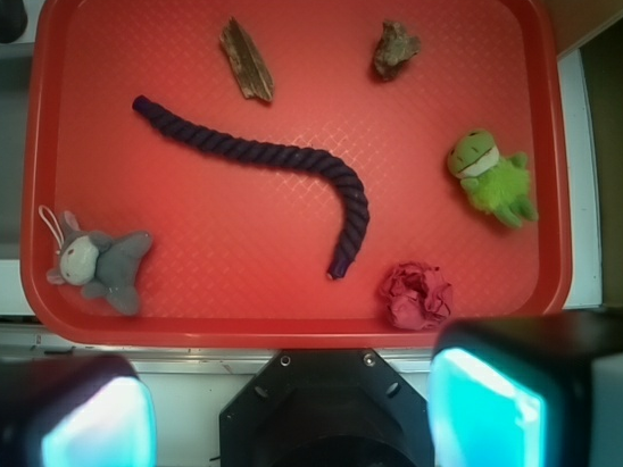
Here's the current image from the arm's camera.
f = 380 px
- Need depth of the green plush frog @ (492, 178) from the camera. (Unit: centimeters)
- 27.3 centimeters
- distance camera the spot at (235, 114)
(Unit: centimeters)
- 28.1 centimeters
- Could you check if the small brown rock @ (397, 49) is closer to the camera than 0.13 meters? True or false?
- false
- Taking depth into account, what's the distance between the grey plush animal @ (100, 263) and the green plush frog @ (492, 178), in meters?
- 0.284 meters
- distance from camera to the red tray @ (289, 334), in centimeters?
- 26.1 centimeters
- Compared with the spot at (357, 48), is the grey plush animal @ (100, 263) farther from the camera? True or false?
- false
